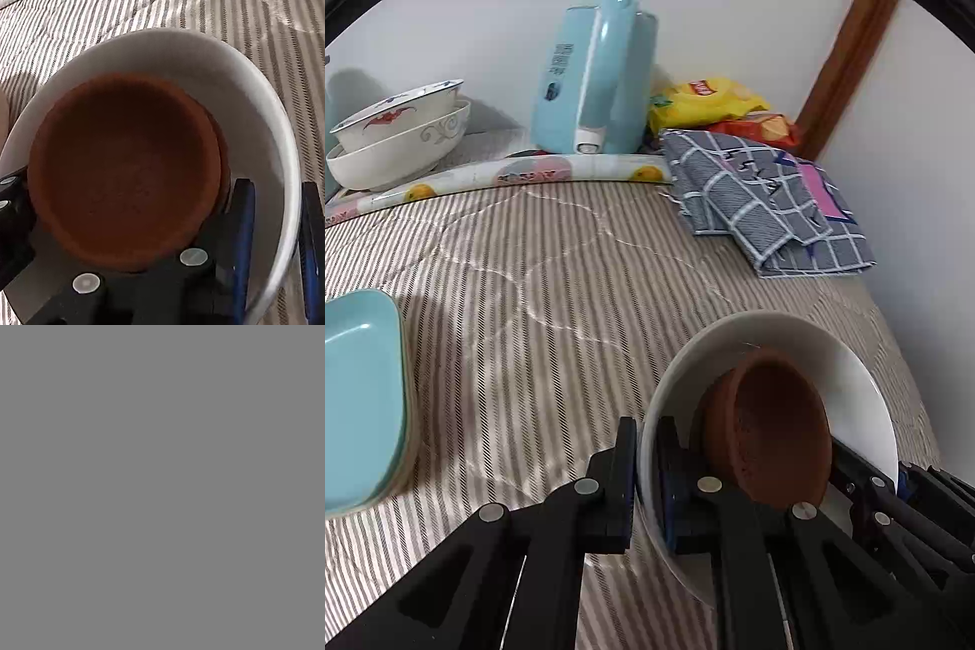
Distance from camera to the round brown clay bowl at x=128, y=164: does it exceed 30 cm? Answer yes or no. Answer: no
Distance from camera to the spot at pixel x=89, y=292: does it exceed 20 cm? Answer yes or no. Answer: no
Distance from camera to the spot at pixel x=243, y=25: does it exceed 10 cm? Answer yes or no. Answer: yes
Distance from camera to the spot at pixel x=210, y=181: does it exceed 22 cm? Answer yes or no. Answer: no
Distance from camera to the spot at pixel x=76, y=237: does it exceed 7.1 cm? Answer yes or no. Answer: yes
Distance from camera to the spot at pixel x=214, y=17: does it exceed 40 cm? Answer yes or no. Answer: no
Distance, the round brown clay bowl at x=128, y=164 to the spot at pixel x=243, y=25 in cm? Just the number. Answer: 14.8
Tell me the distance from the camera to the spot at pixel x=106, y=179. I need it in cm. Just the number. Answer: 13.5
